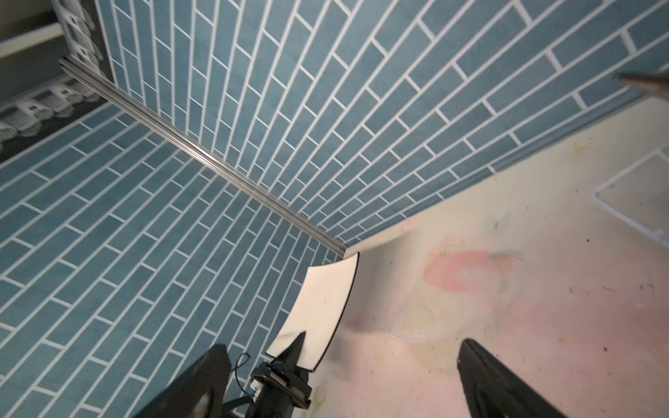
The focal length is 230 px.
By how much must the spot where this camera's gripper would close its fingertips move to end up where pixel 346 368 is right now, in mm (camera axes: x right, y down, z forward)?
(15, 264, 437)

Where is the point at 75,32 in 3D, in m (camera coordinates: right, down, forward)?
(-0.639, -0.422, 0.572)

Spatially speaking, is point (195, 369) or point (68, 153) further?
point (68, 153)

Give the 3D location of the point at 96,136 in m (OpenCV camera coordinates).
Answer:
(-0.650, -0.208, 0.628)

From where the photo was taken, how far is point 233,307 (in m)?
0.67

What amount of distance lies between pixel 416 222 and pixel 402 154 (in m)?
0.17

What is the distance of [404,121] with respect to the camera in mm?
484

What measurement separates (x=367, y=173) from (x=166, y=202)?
22.37 inches

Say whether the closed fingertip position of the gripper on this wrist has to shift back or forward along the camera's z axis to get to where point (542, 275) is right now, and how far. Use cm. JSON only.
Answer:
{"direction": "forward", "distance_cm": 21.9}

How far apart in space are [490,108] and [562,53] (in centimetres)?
10.3

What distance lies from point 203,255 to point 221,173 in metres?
0.26

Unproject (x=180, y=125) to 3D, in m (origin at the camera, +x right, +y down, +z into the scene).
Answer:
(-0.481, -0.263, 0.707)

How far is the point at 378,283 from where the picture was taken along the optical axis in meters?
0.60

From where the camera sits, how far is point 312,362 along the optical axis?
386 mm

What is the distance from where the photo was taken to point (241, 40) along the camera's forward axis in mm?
468

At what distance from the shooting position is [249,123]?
62.2 cm

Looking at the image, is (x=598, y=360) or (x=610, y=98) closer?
(x=598, y=360)

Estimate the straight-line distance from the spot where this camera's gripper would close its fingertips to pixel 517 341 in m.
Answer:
0.32

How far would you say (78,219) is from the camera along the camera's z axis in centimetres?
55.2

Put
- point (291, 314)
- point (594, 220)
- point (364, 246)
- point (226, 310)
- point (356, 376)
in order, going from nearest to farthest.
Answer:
point (594, 220) → point (356, 376) → point (291, 314) → point (226, 310) → point (364, 246)

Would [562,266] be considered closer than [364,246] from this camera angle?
Yes

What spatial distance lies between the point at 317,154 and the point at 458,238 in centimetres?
38.5

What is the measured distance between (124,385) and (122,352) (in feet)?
0.20

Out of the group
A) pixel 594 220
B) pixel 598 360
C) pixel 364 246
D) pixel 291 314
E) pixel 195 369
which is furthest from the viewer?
pixel 364 246

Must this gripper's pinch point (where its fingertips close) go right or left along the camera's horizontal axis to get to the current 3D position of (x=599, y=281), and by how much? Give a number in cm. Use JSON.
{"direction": "right", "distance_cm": 29.2}

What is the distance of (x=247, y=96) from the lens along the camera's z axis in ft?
1.84

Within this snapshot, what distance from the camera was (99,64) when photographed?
626mm
